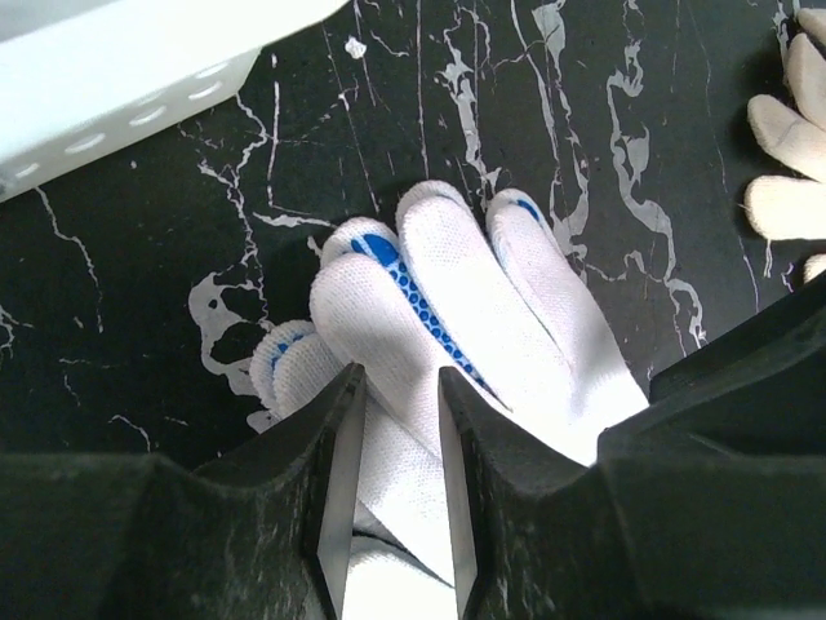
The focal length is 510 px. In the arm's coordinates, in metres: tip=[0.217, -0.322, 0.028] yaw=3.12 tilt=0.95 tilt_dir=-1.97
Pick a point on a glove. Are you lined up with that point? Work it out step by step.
Glove: pixel (784, 207)
Where the gripper would land, going straight down: (399, 377)
Offset right in the picture ≈ 0.208 m
Offset up in the picture ≈ 0.069 m
Picture right, in the arm's axes = (cos(yaw), sin(yaw)) = (cos(3.12), sin(3.12)) = (-1.000, 0.022)
Picture up, in the arm's axes = (-sin(yaw), cos(yaw)) = (-0.022, -1.000)
Move = offset right × picture right + offset up × picture up = 0.208 × (-1.000, 0.022) + 0.069 × (-0.022, -1.000) = (-0.210, -0.064) m
New position = tip + move = (0.217, -0.322) + (-0.210, -0.064) = (0.007, -0.386) m
Length of the move = √((-0.210)² + (-0.064)²) = 0.220 m
Lined up (within 0.02 m)? 0.220 ≥ 0.02, so no
